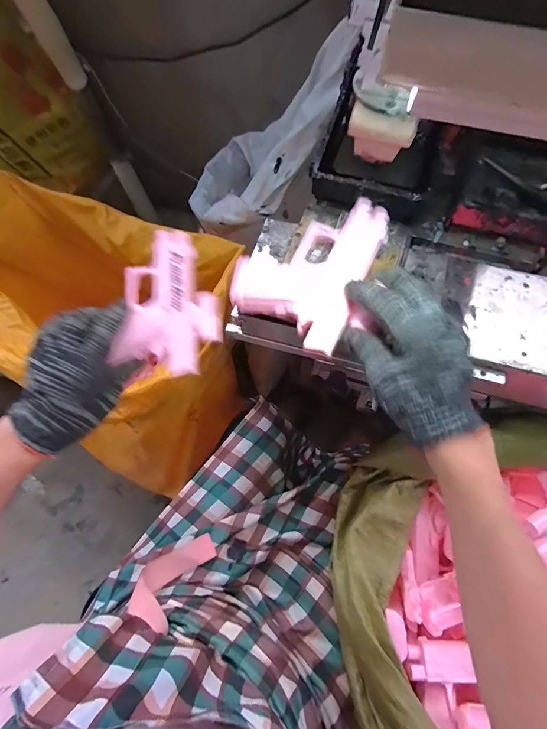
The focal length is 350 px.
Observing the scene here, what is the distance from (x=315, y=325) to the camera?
0.298 metres

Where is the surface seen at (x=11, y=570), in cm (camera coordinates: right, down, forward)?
(-76.1, 60.0, 101.4)

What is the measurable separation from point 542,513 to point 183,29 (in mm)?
1220

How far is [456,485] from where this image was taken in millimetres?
237

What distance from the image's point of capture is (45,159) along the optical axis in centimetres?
98.1

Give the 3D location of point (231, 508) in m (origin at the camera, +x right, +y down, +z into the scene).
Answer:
(-0.059, 0.205, 0.497)

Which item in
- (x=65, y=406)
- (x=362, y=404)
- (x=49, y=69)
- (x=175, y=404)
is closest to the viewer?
(x=65, y=406)

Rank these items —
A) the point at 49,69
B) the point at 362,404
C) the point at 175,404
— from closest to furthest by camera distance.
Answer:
1. the point at 362,404
2. the point at 175,404
3. the point at 49,69

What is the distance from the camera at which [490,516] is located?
22.5cm

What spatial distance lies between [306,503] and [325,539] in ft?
0.194

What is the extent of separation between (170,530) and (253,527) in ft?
0.375

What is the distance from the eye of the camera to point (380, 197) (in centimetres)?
34.5

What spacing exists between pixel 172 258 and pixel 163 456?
491 millimetres

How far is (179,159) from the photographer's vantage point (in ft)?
3.633

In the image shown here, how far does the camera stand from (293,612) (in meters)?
0.441

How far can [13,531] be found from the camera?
41.55 inches

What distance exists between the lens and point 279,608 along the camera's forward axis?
44.6 centimetres

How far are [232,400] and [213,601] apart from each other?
427 mm

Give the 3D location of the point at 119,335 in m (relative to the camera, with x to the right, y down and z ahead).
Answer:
(-0.146, -0.027, 0.330)

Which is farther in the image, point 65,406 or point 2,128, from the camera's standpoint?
point 2,128

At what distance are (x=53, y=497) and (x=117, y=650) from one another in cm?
99.6

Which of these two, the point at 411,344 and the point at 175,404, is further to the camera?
the point at 175,404

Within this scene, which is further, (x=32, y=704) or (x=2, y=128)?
(x=2, y=128)
